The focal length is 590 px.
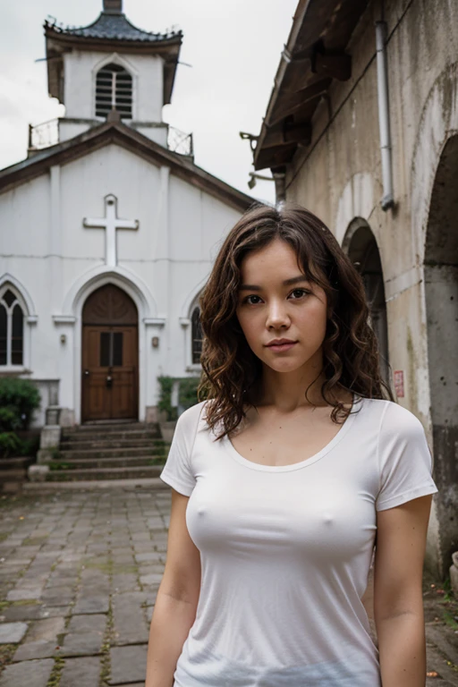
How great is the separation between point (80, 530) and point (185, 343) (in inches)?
281

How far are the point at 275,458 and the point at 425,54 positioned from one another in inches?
157

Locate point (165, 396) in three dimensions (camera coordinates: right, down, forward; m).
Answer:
(-1.48, 1.23, 13.59)

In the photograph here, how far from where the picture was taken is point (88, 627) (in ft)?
14.1

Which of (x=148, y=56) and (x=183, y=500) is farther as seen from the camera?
(x=148, y=56)

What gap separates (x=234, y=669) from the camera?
1278 mm

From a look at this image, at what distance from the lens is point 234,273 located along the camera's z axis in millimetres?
1493

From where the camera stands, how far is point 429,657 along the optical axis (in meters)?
3.54

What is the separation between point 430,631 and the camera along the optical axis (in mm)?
3891

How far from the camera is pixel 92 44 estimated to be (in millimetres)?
16031

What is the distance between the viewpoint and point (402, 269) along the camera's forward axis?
5.08 metres

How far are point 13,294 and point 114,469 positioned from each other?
4977 mm

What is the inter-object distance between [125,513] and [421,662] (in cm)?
791

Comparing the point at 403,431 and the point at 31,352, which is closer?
the point at 403,431

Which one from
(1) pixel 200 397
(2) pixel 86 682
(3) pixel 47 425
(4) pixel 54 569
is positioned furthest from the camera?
(3) pixel 47 425

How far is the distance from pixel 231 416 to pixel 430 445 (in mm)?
3439

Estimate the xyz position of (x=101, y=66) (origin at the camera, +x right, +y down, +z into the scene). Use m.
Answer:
(-3.51, -7.62, 16.22)

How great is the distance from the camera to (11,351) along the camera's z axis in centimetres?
1348

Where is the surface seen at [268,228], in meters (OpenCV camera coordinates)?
(0.10, -0.29, 1.49)

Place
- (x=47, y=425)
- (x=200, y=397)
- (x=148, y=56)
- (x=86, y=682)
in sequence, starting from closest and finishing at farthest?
(x=200, y=397) < (x=86, y=682) < (x=47, y=425) < (x=148, y=56)

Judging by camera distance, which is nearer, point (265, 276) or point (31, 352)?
point (265, 276)

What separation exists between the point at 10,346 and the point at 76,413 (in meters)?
2.15

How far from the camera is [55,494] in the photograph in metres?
10.6
